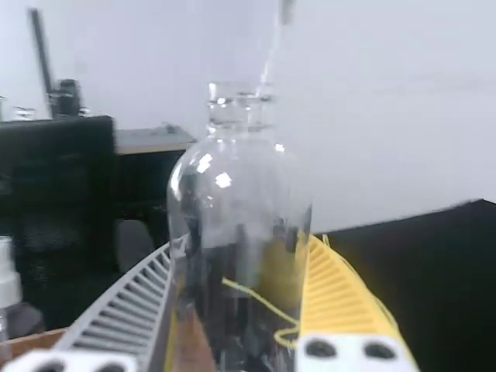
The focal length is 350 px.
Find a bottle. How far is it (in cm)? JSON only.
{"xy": [240, 205], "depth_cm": 9.1}
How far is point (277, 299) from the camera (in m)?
0.10
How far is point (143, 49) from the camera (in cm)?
164.1
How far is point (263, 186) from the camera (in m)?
0.09
